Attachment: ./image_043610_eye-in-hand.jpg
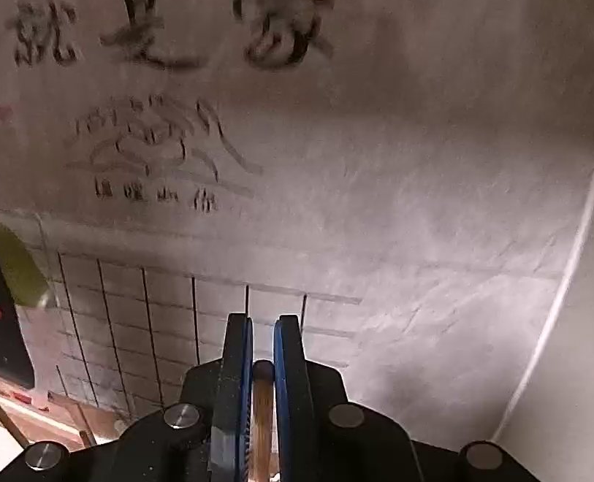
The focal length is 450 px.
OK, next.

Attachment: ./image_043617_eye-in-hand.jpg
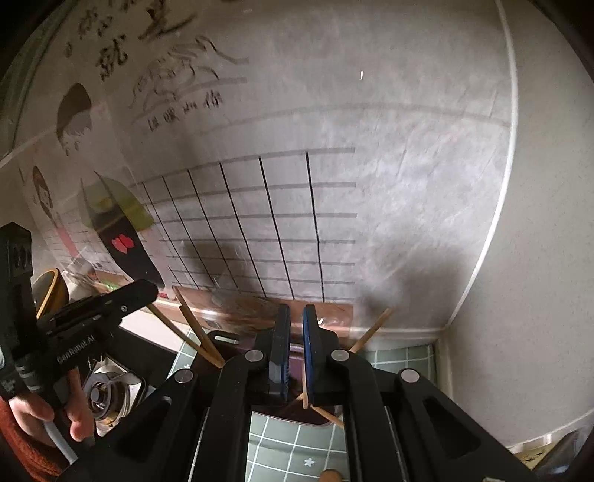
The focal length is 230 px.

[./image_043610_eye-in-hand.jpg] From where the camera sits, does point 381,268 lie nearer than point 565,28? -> No.
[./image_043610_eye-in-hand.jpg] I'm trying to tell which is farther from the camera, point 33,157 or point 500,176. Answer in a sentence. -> That's point 33,157.
